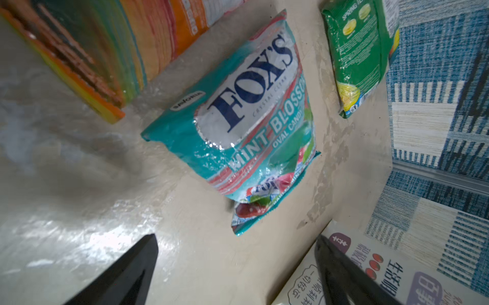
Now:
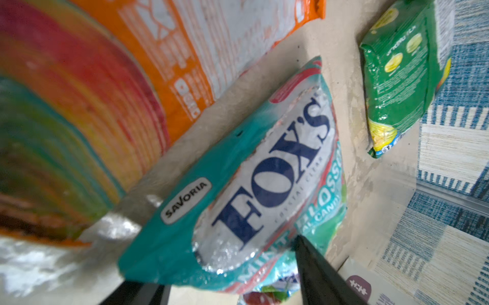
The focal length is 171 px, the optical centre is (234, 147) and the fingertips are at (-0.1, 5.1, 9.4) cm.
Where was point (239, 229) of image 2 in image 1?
[227, 114]
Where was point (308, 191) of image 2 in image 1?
[276, 98]
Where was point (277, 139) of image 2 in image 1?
[253, 60]
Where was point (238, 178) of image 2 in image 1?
[225, 83]
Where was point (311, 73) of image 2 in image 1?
[278, 19]
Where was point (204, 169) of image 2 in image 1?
[200, 86]
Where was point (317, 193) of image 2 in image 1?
[283, 103]
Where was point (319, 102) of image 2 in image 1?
[284, 38]
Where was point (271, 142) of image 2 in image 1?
[248, 63]
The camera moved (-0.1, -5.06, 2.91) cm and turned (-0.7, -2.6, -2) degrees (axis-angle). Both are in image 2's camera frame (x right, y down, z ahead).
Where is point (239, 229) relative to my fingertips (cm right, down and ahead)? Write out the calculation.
Match in image 1: (227, 114)
Lens distortion: small
Without the rotation = (227, 114) rotated by (0.7, 2.6, 2) degrees = (236, 112)
Shift in y = 112 - 229 = -117 px
Pixels from centre = 112 - 147 = -35 px
Depth = (focal length * move down - pixels from centre * move ahead) / shift = (171 * (-5.06) - (-35) * 2.91) / (-117) = (-865.26 - (-101.85)) / (-117) = -763.41 / (-117) = 6.5 cm
Right of the camera: about 0.2 cm
Down from the camera: about 2.9 cm
From the fingertips = (right, down, depth) - fingertips = (0.2, 2.9, 6.5) - (-0.1, 5.1, 9.4) = (0.3, -2.2, -2.9) cm
Between the fingers? no
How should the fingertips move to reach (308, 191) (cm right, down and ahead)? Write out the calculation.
Match in image 1: (276, 98)
Lens distortion: small
Without the rotation = (276, 98) rotated by (0.7, 2.6, 2) degrees = (286, 97)
Shift in y = 97 - 191 = -94 px
Pixels from centre = 97 - 147 = -50 px
Depth = (focal length * move down - pixels from centre * move ahead) / shift = (171 * (-5.06) - (-50) * 2.91) / (-94) = (-865.26 - (-145.5)) / (-94) = -719.76 / (-94) = 7.7 cm
Right of the camera = (x - centre x) * depth / focal length = (308 - 234) * 7.7 / 171 = 3.3 cm
Down from the camera = (y - centre y) * depth / focal length = (191 - 147) * 7.7 / 171 = 2.0 cm
From the fingertips = (right, down, depth) - fingertips = (3.3, 2.0, 7.7) - (-0.1, 5.1, 9.4) = (3.4, -3.1, -1.7) cm
Between the fingers? no
